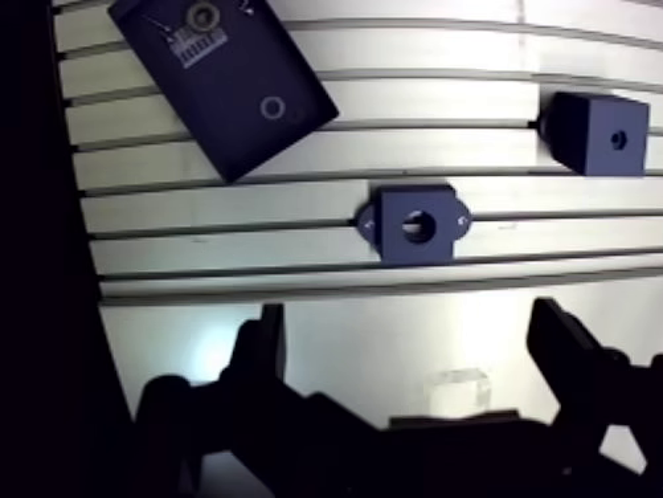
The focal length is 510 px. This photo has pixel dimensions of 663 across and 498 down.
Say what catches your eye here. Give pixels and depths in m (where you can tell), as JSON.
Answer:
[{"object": "dark blue housing", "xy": [414, 223], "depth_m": 0.522}, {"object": "dark blue tray", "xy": [233, 81], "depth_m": 0.456}, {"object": "small metal bearing", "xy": [201, 16]}, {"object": "dark blue cube", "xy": [597, 131], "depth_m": 0.420}]

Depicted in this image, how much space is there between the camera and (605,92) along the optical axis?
0.474 m

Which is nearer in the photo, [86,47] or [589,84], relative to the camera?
[86,47]

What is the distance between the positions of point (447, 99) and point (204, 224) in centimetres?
27.7

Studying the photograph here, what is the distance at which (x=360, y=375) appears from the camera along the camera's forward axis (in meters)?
0.584

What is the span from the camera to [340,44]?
1.483 feet

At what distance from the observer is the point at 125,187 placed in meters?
0.503

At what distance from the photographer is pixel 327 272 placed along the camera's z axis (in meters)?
0.545

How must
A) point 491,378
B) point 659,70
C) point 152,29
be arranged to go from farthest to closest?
1. point 491,378
2. point 659,70
3. point 152,29

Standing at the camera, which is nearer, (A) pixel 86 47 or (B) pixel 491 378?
(A) pixel 86 47

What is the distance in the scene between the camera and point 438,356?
578mm

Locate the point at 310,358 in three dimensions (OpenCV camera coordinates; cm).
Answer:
(-2.4, 12.4, 57.1)

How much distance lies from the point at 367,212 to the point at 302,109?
0.121 metres

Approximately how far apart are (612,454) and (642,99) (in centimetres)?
53.7

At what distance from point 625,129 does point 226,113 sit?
384mm

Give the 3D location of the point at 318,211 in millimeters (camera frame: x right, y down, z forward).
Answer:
(-13, -38, 516)

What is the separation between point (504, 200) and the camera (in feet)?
1.697

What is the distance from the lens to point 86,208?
504 mm
